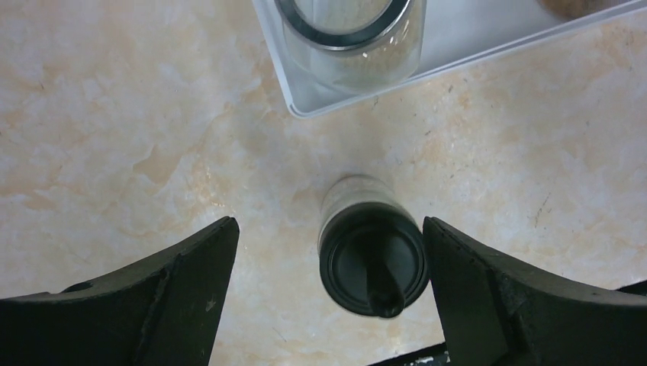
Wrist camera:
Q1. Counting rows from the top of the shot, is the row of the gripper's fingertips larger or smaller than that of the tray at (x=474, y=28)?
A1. larger

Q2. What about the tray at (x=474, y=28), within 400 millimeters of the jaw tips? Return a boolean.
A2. true

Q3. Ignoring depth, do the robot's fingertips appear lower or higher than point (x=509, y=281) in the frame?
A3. higher

